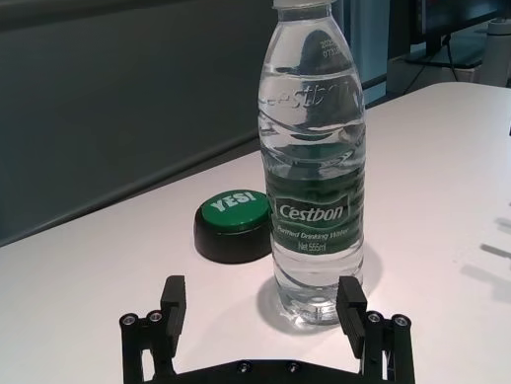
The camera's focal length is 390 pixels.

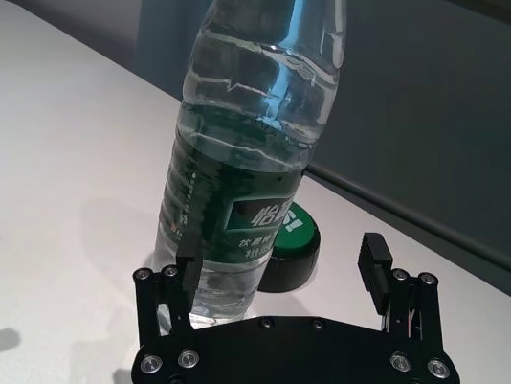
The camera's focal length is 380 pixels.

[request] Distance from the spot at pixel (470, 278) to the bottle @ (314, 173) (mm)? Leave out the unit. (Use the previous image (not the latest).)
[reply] 175
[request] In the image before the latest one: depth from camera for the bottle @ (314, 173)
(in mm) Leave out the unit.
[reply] 213
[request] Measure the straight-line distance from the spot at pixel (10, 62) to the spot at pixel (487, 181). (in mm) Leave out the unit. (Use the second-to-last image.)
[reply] 820
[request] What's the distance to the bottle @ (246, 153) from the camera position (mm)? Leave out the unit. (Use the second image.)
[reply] 150
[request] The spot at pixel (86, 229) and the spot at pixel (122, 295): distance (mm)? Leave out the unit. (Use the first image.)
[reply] 135
